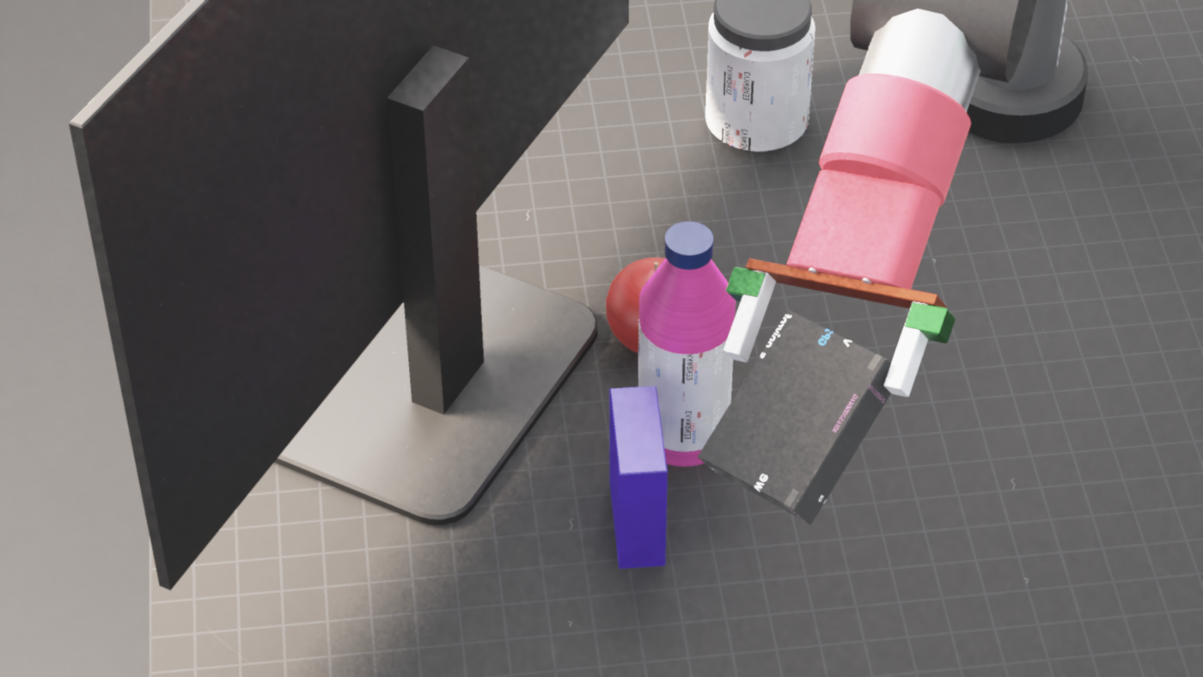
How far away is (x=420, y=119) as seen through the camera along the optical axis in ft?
5.25

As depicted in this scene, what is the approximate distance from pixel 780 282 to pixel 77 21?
199.8 centimetres

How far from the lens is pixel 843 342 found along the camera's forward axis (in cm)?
147.7

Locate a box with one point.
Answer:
(638, 477)

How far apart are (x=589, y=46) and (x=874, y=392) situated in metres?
0.50

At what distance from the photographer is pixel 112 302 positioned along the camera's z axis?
1396 mm

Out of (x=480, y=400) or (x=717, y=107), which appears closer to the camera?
(x=480, y=400)

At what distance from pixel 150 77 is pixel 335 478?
46.3 cm

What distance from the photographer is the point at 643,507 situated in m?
1.67

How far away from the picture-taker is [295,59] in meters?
1.48

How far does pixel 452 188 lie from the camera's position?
1674mm

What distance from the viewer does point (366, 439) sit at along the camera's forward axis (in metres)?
1.77

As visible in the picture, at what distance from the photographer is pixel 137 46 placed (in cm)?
331.0

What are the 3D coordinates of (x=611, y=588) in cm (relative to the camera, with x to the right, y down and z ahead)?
(0.6, 15.9, 170.0)

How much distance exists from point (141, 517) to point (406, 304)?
113.1cm

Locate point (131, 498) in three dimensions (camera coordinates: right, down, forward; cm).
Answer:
(-49.3, 16.8, 280.2)

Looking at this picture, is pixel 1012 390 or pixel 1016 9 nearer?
pixel 1016 9

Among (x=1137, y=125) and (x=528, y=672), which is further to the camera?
(x=1137, y=125)
